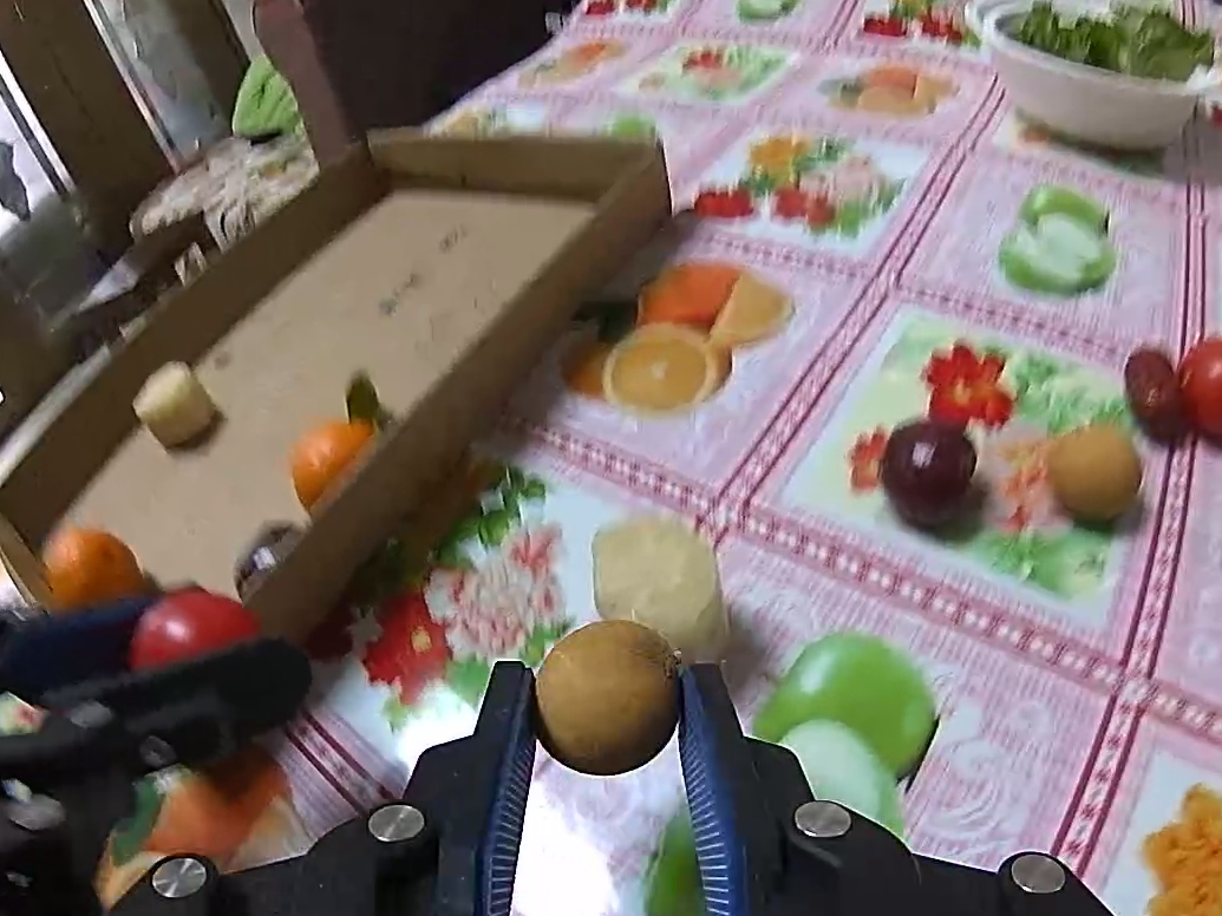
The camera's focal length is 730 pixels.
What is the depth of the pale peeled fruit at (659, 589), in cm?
16.2
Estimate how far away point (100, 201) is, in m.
2.351
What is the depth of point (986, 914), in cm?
6.1
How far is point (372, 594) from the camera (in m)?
0.215
